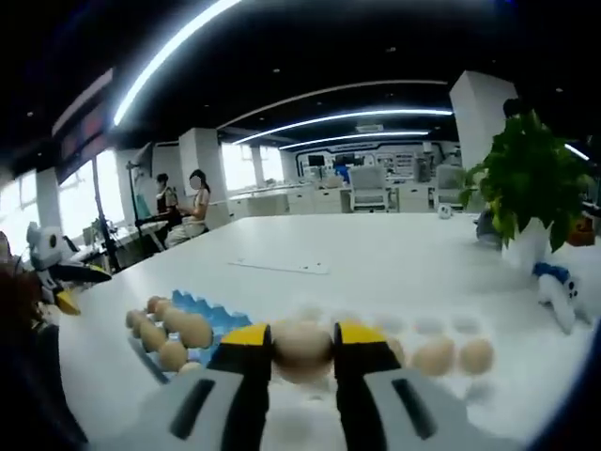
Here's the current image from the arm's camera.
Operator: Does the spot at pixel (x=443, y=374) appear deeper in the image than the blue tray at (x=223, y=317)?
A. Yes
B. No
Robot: B
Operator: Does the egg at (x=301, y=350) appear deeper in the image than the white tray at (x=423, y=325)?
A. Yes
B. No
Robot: B
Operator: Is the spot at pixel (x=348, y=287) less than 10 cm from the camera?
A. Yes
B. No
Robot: B
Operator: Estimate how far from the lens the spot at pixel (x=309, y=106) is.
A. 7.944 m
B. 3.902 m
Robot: B
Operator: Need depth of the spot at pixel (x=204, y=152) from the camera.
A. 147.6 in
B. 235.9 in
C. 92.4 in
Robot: A
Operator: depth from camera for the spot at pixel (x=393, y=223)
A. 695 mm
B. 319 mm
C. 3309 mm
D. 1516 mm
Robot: A
